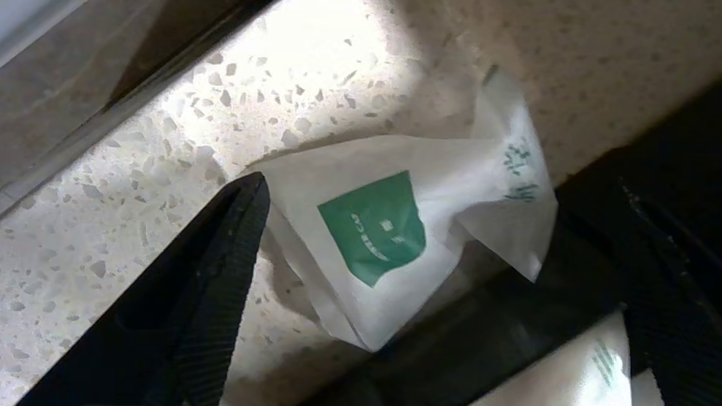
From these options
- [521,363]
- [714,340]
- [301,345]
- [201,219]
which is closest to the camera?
[714,340]

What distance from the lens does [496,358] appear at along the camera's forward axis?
0.134 meters

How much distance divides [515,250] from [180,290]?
0.298 ft

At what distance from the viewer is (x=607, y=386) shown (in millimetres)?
142

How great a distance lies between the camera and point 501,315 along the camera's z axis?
0.145 meters

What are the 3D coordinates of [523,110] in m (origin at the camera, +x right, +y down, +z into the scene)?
(0.043, -0.024, 0.123)

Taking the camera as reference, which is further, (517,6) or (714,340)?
(517,6)

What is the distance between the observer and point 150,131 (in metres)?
0.138

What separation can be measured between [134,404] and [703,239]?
127mm

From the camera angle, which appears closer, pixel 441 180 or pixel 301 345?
pixel 441 180

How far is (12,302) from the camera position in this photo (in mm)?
149

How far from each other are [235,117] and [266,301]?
0.062 metres

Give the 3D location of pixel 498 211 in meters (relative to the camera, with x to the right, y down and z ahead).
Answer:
(0.039, 0.002, 0.132)

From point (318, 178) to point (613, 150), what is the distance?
104mm

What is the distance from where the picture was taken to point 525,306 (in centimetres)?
14.1

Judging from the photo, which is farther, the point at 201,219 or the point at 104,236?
the point at 104,236

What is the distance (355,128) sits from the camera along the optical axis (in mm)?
146

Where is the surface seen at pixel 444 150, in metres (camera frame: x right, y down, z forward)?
(0.022, -0.014, 0.123)

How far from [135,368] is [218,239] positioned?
0.032 metres

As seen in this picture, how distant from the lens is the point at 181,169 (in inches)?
5.64

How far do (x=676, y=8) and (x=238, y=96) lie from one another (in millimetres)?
142

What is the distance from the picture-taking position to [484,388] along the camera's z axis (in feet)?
0.424

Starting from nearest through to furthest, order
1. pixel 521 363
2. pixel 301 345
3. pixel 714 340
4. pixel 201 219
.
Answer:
1. pixel 714 340
2. pixel 201 219
3. pixel 521 363
4. pixel 301 345
